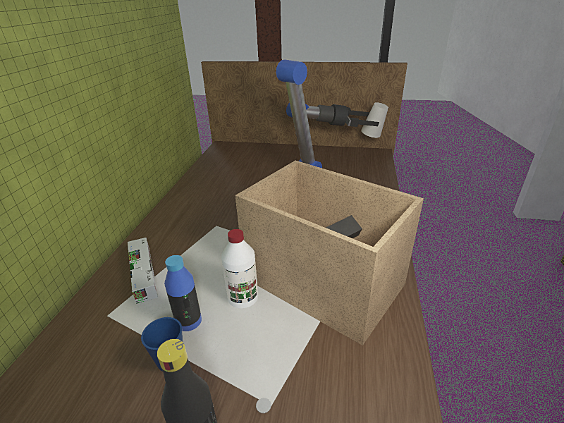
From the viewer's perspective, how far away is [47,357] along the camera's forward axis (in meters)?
0.66

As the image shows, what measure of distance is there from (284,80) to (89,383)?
758 mm

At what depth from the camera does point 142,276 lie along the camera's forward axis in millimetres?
782

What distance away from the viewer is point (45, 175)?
2.577 ft

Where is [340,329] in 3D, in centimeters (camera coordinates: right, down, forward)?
(11.2, 22.5, 68.3)

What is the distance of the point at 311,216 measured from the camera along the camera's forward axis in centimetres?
86.8

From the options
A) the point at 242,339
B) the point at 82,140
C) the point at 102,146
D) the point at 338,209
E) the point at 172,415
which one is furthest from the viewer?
the point at 102,146

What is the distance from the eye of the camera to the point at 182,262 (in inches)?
25.07

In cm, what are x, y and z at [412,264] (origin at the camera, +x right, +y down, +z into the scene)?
(30.8, 12.6, 84.8)

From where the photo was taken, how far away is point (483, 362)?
4.844 ft

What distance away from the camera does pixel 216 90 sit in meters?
1.43

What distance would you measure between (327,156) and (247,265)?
794 millimetres

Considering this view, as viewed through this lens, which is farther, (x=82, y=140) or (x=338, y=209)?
(x=82, y=140)

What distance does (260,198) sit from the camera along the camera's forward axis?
29.78 inches

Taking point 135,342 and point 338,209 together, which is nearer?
point 135,342

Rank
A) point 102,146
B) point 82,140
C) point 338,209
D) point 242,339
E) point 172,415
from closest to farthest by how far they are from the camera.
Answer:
point 172,415 → point 242,339 → point 338,209 → point 82,140 → point 102,146

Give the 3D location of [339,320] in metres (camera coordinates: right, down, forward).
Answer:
(0.108, 0.205, 0.674)

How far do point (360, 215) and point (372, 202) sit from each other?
0.05 metres

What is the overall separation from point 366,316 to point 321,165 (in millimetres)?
561

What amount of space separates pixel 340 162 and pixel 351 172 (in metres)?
0.09

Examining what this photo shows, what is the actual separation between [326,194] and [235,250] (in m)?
0.25

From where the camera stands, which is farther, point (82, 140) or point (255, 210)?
point (82, 140)

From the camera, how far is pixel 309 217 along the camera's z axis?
0.88 metres
